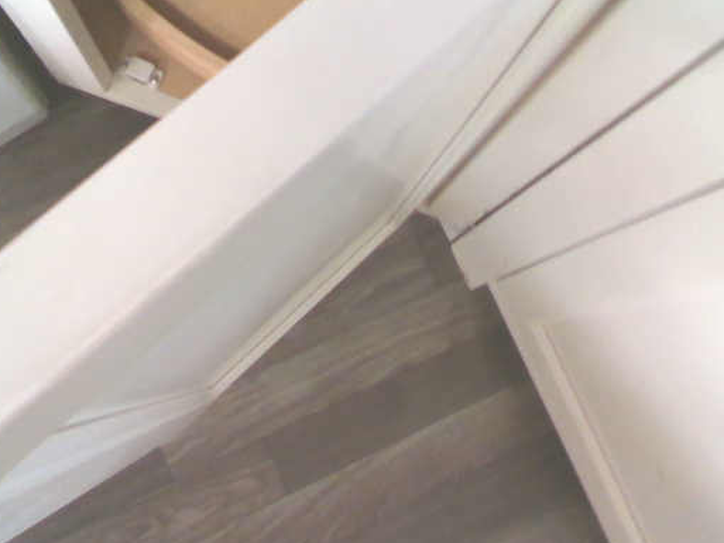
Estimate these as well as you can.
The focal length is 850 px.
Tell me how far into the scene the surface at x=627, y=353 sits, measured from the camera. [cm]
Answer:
roughly 64.6 cm
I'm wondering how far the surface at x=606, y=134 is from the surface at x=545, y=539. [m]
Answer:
roughly 0.553 m
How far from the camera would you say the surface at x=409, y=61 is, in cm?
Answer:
roughly 13.5 cm
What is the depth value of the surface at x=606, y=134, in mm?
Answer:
roughly 513 mm
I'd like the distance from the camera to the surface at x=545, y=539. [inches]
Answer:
roughly 36.3 in
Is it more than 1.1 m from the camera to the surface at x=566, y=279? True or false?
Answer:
false
